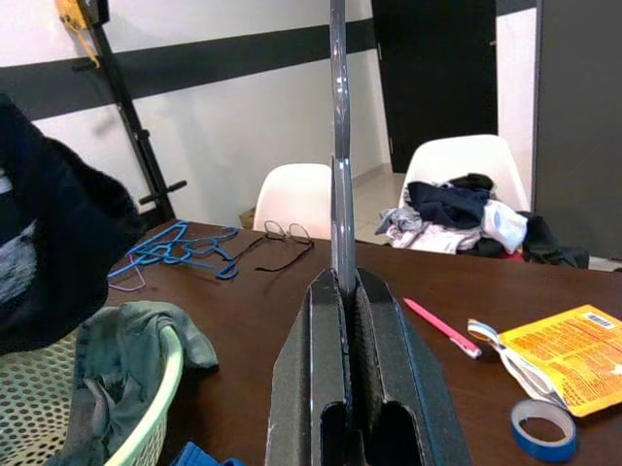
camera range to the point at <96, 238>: 31.8cm
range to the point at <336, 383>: 6.8cm
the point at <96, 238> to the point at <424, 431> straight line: 31.7cm
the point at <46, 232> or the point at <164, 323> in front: the point at <46, 232>
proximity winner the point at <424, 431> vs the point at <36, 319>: the point at <424, 431>
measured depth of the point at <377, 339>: 7.5cm
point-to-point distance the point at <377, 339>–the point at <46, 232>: 31.2cm
